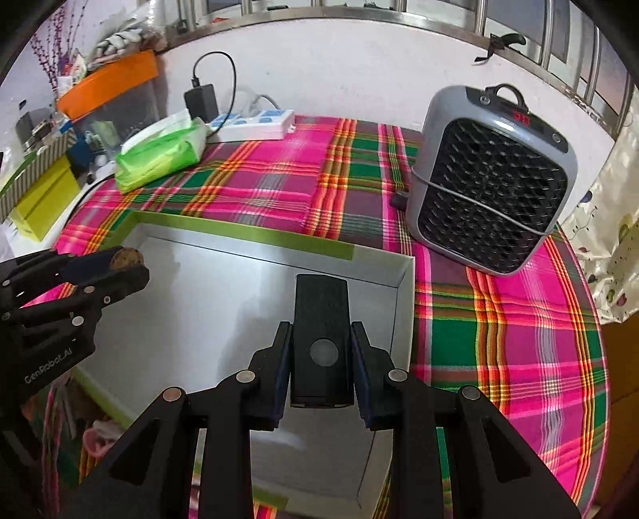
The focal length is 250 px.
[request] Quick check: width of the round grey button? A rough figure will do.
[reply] 12 mm
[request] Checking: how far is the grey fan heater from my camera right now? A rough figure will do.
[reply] 116 mm
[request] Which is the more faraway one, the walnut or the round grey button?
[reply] the walnut
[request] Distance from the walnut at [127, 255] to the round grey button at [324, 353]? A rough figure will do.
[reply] 140 mm
